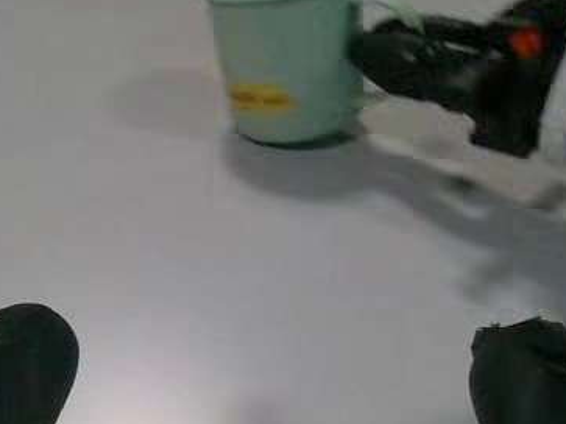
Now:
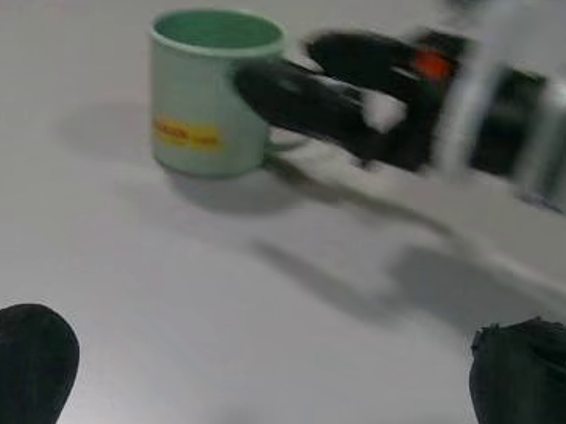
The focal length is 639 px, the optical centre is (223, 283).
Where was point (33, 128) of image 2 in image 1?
[119, 86]
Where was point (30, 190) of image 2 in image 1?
[115, 146]
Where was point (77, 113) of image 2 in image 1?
[162, 71]
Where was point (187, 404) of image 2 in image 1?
[268, 356]
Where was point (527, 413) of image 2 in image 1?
on the gripper
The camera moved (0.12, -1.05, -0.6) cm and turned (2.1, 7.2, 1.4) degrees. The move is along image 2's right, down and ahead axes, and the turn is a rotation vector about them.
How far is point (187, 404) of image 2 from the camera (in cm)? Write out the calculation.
Match in image 1: (268, 356)
Lens distortion: small
With the camera's turn undone = (268, 356) rotated by (-2.1, -7.2, -1.4) degrees = (190, 380)
Parallax in y = 380 - 404 = -24 px
Pixels from centre = 380 - 283 = 97 px
Depth = (focal length * move down - pixels from centre * move ahead) / parallax = (639 * (-1.05) - 97 * (-0.6)) / (-24) = (-670.95 - (-58.2)) / (-24) = -612.75 / (-24) = 25.5 cm
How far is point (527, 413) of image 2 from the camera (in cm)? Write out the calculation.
Match in image 1: it moves with the camera, so can't triangulate
Depth ~ 8.3 cm
